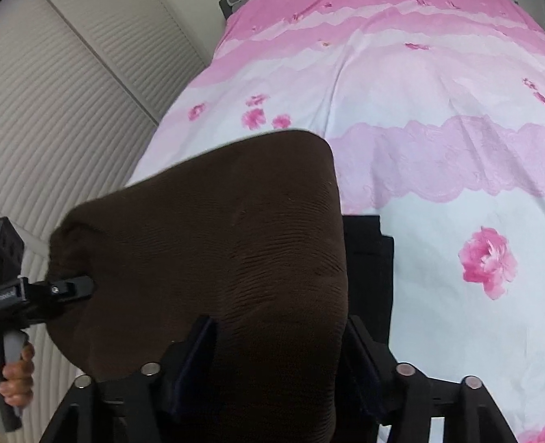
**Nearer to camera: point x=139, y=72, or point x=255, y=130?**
point x=255, y=130

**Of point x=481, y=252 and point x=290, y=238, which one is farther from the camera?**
point x=481, y=252

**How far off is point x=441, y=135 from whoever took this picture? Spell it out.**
nine inches

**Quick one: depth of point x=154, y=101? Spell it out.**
forty-seven inches

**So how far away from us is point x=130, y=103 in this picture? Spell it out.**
forty-one inches

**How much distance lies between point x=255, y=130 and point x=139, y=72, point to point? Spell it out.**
forty-nine inches

